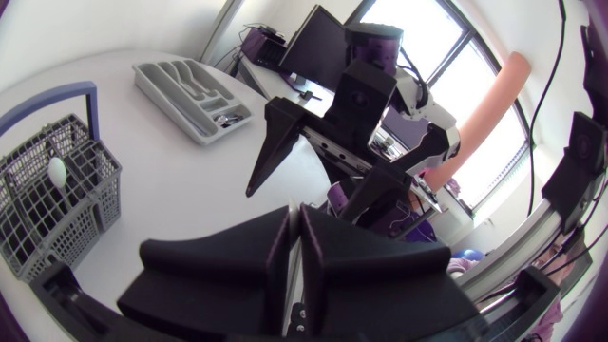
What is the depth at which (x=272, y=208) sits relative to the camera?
0.501 metres

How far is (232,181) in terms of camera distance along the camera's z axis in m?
0.486

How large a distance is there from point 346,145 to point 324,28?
4.037 feet

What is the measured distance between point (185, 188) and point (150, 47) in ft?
2.646

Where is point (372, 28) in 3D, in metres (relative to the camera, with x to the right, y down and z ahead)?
(0.085, -0.138, 0.194)

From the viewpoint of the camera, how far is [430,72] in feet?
6.838

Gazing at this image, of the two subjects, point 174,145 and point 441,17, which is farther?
point 441,17

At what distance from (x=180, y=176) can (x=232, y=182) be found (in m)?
0.123

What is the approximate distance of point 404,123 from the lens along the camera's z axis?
195.9 cm

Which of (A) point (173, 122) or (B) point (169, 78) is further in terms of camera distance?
(B) point (169, 78)

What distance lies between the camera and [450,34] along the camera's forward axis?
178.1 centimetres

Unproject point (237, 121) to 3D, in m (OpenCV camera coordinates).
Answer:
(-0.183, -0.107, 0.659)

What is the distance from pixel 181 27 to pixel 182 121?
2.488 feet

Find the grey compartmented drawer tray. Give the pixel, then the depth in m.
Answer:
[170,107], 0.467 m

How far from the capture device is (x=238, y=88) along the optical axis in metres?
0.894

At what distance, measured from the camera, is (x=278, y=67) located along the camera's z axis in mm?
1450

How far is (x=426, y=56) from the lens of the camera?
200.8 centimetres
